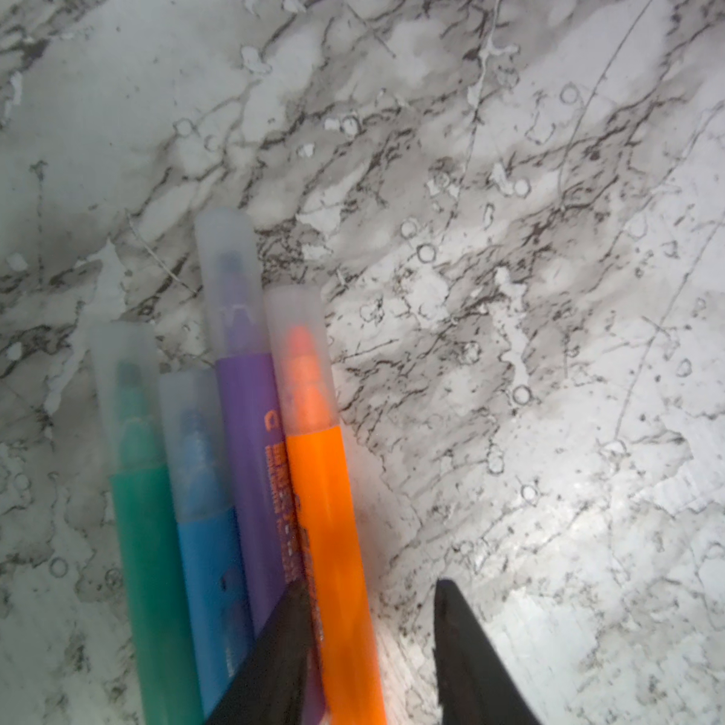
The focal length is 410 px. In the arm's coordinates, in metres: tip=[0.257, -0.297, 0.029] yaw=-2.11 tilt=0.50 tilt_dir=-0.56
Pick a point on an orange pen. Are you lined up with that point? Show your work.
Orange pen: pixel (343, 628)
Going straight down, the gripper lands at: (366, 573)
Error right in the picture ≈ -0.006 m
Error up in the picture ≈ -0.012 m
Picture right, in the arm's axes = (cos(yaw), sin(yaw)) = (cos(-2.11), sin(-2.11)) = (-0.513, -0.858)
Picture up, in the arm's axes = (-sin(yaw), cos(yaw)) = (0.858, -0.513)
Move = error right * picture right + error up * picture up = -0.006 * (-0.513, -0.858) + (-0.012) * (0.858, -0.513) = (-0.007, 0.011) m
Target = tip + move = (0.257, -0.297) + (-0.007, 0.011) = (0.250, -0.286) m
Length of the move = sqrt((-0.007)^2 + 0.011^2) = 0.013 m
Lined up (within 0.02 m)? 0.013 < 0.02, so yes
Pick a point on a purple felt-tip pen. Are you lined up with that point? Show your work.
Purple felt-tip pen: pixel (246, 373)
Going straight down, the gripper lands at: (366, 573)
Error right in the picture ≈ -0.031 m
Error up in the picture ≈ 0.050 m
Picture right, in the arm's axes = (cos(yaw), sin(yaw)) = (cos(-2.11), sin(-2.11)) = (-0.513, -0.858)
Picture up, in the arm's axes = (-sin(yaw), cos(yaw)) = (0.858, -0.513)
Move = error right * picture right + error up * picture up = -0.031 * (-0.513, -0.858) + 0.050 * (0.858, -0.513) = (0.059, 0.001) m
Target = tip + move = (0.257, -0.297) + (0.059, 0.001) = (0.316, -0.296) m
Length of the move = sqrt(0.059^2 + 0.001^2) = 0.059 m
Lined up (within 0.02 m)? 0.059 >= 0.02, so no
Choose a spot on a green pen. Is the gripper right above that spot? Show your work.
Green pen: pixel (125, 366)
Going straight down, the gripper lands at: (366, 573)
Error right in the picture ≈ -0.067 m
Error up in the picture ≈ 0.052 m
Picture right, in the arm's axes = (cos(yaw), sin(yaw)) = (cos(-2.11), sin(-2.11)) = (-0.513, -0.858)
Picture up, in the arm's axes = (-sin(yaw), cos(yaw)) = (0.858, -0.513)
Move = error right * picture right + error up * picture up = -0.067 * (-0.513, -0.858) + 0.052 * (0.858, -0.513) = (0.079, 0.031) m
Target = tip + move = (0.257, -0.297) + (0.079, 0.031) = (0.336, -0.266) m
Length of the move = sqrt(0.079^2 + 0.031^2) = 0.085 m
Lined up (within 0.02 m)? 0.085 >= 0.02, so no
